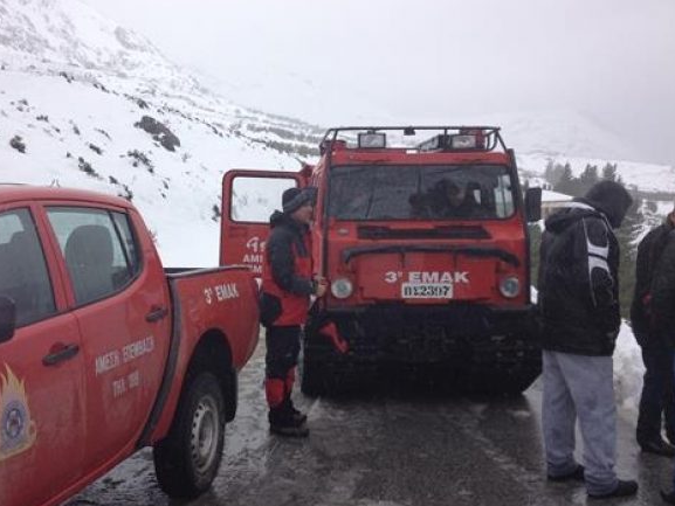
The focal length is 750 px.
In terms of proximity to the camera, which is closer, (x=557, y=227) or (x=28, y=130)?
(x=557, y=227)

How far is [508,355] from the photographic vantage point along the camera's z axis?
21.3 ft

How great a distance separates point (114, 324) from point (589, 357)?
9.12 ft

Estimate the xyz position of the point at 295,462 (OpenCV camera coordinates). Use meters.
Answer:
(-0.29, 1.45, 5.21)

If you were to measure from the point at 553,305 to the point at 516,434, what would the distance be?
1.66 metres

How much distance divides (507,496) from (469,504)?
0.94 feet

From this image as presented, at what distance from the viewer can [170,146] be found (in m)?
33.2

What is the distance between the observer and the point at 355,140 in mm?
7949

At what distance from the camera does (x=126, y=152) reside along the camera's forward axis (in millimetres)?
28276

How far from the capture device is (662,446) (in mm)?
5500

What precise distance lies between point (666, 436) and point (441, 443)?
5.71 feet

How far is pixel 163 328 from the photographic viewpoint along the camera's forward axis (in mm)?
4073

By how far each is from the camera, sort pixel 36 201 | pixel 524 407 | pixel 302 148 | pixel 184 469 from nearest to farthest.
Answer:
pixel 36 201 → pixel 184 469 → pixel 524 407 → pixel 302 148

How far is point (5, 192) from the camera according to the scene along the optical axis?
3160 millimetres

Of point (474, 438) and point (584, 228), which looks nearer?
point (584, 228)

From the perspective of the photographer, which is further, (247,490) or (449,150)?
(449,150)

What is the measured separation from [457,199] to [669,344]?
2.80 metres

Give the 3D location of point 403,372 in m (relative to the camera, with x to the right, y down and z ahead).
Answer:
(0.65, 1.18, 7.51)

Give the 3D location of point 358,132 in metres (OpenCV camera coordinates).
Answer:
(0.21, -1.24, 7.77)

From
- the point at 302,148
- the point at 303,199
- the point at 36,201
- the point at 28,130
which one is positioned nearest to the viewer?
the point at 36,201

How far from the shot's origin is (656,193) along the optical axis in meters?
64.2

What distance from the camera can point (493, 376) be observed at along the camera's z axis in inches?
269

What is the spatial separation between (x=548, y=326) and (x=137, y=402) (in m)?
2.52
